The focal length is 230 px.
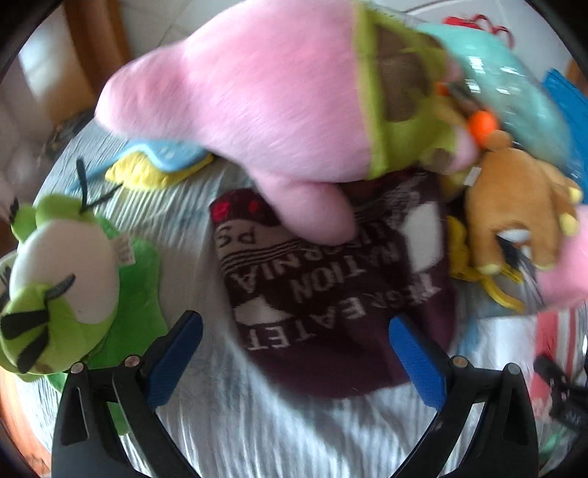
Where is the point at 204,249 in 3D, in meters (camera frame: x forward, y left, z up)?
(0.177, 0.073, 0.000)

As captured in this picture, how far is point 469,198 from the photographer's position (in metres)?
0.145

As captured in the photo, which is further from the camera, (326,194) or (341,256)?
(341,256)

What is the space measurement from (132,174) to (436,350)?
289 mm

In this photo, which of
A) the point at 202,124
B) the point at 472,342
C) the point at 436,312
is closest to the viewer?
the point at 202,124

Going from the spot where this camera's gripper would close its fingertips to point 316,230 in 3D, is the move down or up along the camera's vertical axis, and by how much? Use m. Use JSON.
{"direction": "up", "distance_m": 0.046}

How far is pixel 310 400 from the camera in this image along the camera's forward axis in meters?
0.132

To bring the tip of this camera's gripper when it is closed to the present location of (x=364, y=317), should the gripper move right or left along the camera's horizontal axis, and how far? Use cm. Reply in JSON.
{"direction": "right", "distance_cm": 4.5}

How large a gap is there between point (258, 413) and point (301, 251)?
12.1cm

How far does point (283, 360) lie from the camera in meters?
0.132

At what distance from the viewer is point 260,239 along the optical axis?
0.156m

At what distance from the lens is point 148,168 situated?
18.8 centimetres

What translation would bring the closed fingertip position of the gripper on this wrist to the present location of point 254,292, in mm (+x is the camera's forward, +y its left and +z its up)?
(13, 25, 6)

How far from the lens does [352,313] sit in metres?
0.139

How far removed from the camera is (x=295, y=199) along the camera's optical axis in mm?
133

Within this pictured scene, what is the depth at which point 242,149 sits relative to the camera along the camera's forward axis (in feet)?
0.360

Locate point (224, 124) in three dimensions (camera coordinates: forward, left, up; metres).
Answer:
(0.099, 0.035, 0.063)

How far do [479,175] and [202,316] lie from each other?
0.802ft

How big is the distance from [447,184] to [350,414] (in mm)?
189

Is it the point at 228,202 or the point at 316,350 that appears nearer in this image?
the point at 316,350

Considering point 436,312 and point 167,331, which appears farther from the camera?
point 167,331

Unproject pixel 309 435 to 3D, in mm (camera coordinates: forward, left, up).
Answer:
(121, -12, -134)

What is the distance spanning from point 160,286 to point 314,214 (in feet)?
0.445

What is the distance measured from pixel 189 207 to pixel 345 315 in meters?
0.163

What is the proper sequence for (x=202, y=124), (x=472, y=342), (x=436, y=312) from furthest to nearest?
(x=472, y=342) > (x=436, y=312) > (x=202, y=124)

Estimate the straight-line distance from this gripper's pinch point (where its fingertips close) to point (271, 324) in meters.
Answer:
0.020

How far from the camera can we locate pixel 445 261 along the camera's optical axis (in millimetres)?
127
